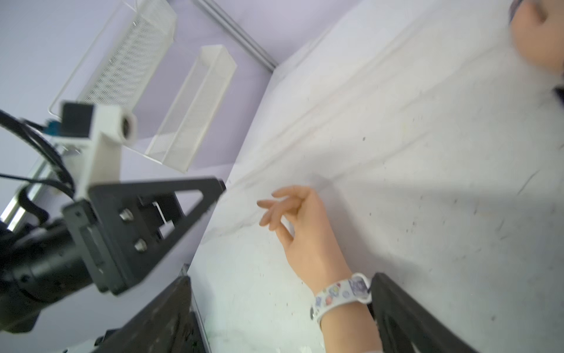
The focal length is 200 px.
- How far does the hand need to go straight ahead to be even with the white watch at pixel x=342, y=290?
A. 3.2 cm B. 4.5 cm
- B. 4.5 cm
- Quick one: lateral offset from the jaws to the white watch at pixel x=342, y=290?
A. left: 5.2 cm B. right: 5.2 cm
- B. right: 5.2 cm
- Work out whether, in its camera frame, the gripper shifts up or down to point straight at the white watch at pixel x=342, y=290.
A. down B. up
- A. down
